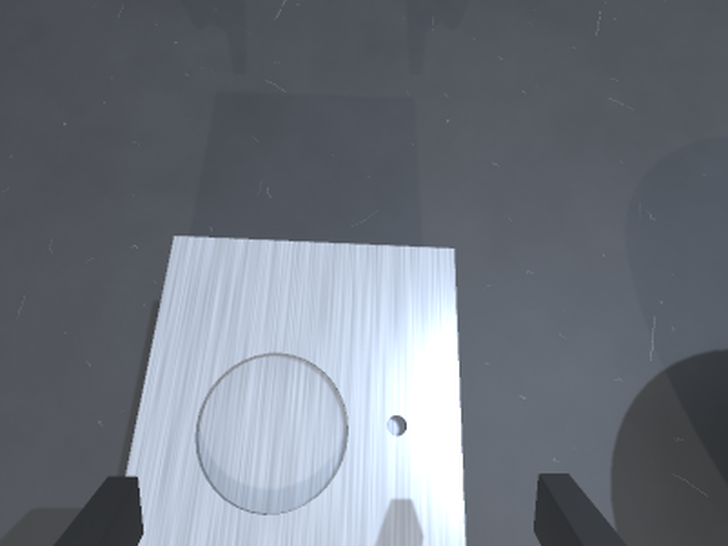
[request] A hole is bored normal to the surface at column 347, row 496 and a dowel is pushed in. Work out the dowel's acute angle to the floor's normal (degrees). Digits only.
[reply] 0
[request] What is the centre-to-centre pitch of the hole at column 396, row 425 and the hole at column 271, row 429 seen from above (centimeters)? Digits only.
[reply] 4
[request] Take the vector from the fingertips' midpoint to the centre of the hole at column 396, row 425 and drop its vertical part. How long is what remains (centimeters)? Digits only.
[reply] 3
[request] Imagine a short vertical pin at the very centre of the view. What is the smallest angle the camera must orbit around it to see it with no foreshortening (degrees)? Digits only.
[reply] 69
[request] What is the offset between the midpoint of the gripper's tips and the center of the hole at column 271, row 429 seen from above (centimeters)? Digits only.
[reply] 3
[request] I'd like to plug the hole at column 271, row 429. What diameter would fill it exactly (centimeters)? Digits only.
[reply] 5
